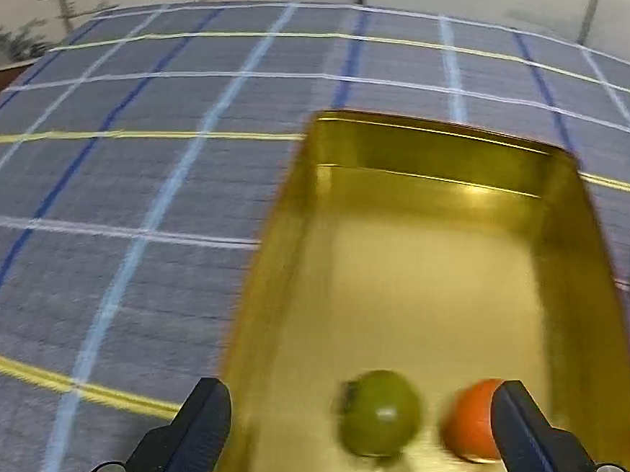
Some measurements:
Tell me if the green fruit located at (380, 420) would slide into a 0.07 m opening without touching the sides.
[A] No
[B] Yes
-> B
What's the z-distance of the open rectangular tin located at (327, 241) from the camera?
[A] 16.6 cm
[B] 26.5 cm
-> B
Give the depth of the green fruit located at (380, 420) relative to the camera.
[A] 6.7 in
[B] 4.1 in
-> A
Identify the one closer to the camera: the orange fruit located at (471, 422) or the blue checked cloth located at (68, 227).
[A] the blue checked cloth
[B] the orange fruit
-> B
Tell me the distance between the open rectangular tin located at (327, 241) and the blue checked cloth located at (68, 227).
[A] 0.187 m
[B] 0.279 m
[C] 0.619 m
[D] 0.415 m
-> A
